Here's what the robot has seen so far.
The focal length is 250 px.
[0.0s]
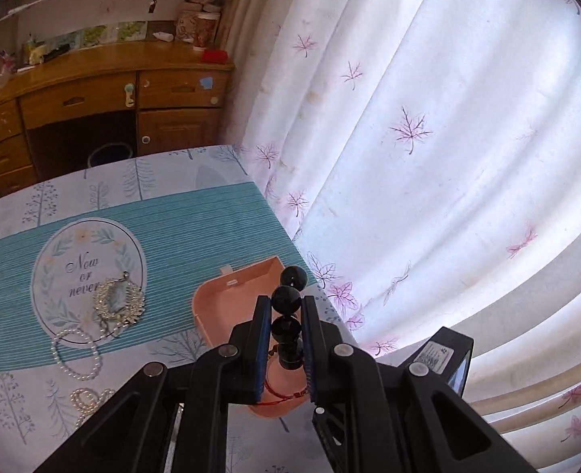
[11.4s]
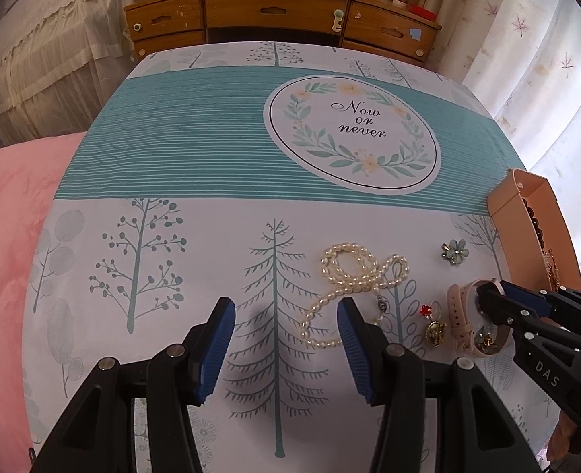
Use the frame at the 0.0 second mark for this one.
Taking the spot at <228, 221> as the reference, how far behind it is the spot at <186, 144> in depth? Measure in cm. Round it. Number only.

51

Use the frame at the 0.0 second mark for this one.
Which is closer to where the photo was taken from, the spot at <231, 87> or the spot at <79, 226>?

spot at <79, 226>

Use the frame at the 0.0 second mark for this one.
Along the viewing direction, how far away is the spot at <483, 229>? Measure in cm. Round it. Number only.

23

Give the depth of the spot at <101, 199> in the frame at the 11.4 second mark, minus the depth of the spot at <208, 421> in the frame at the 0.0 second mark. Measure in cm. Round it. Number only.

13

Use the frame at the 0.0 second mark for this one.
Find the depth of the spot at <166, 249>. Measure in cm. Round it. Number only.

33

